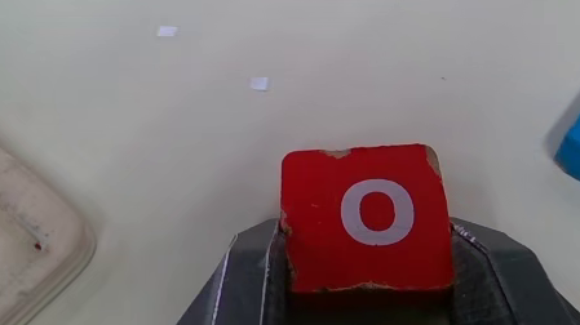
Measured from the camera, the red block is 0.094 meters away.
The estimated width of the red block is 0.030 meters.
